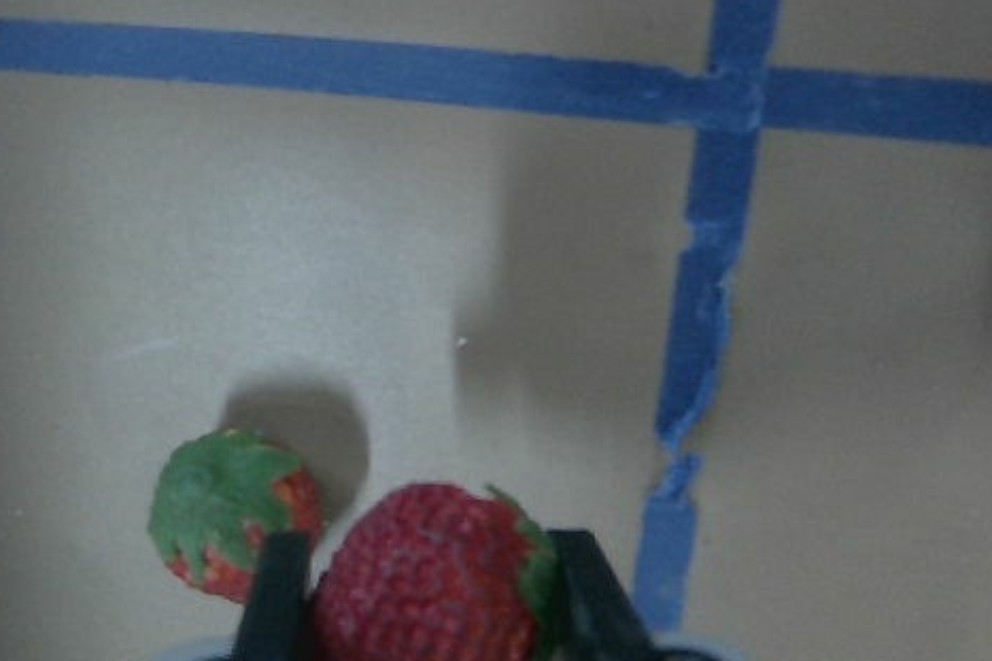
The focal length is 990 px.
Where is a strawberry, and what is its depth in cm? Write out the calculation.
Position in the image: (232, 487)
Opposite edges: (165, 563), (294, 453)
Size in the image = √((294 - 165)² + (563 - 453)²) = 170 px
Actual size ≈ 3.0 cm
Distance = focal length × actual size / size in the image = 990 × 3.0 / 170 = 17.5 cm
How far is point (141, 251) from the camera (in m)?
0.196
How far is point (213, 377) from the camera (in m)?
0.198
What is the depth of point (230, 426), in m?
0.200
